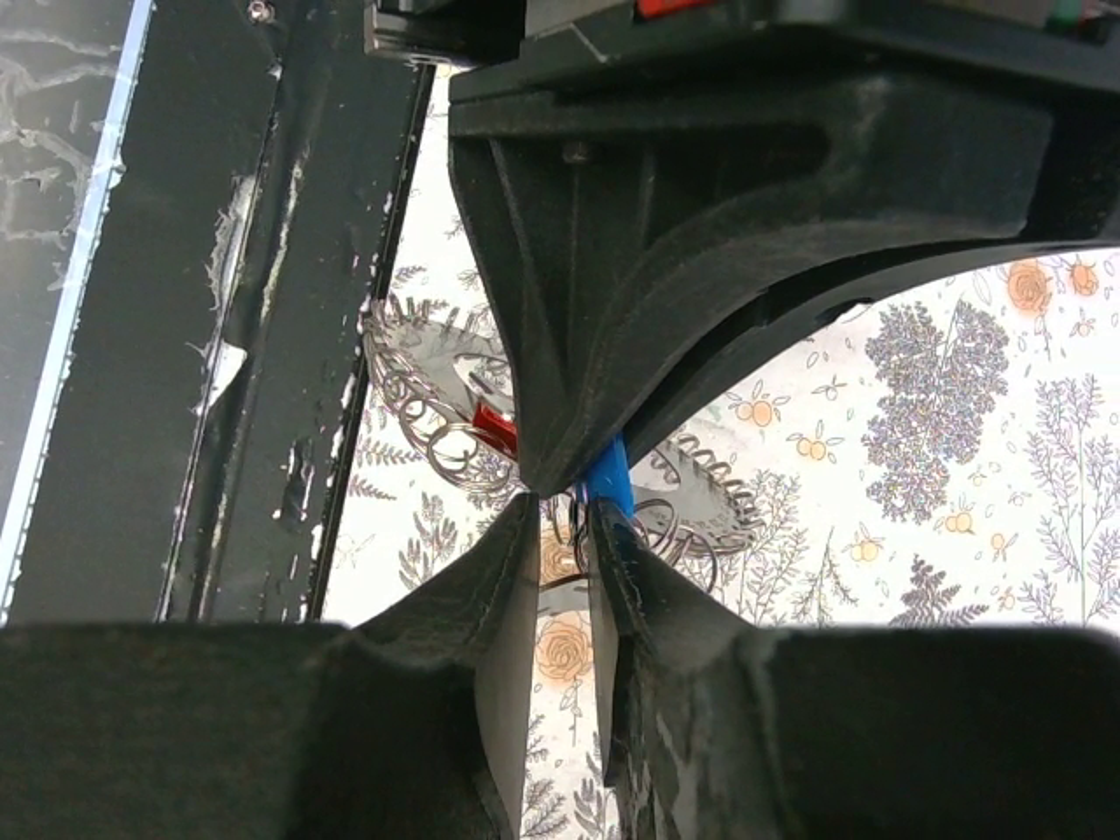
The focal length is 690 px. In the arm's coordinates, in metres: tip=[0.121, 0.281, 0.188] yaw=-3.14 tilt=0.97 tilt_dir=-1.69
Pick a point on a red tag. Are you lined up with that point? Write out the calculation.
Red tag: at (499, 429)
Spot straight below the gripper: (497, 498)
Gap right in the image: about -0.011 m
Gap up in the image: about 0.020 m
Image right, in the arm's axes = (cos(yaw), sin(yaw)) = (cos(-3.14), sin(-3.14)) = (-1.000, -0.002)
Image up, in the arm's axes = (-sin(yaw), cos(yaw)) = (0.002, -1.000)
Move = gap right * image right + gap up * image up = -0.011 * (-1.000, -0.002) + 0.020 * (0.002, -1.000) = (0.011, -0.020) m
New position = tip + move = (0.121, 0.281) + (0.011, -0.020) = (0.132, 0.261) m
Length of the move = sqrt(0.011^2 + (-0.020)^2) = 0.023 m
Lined up (within 0.02 m)? 0.023 >= 0.02, so no
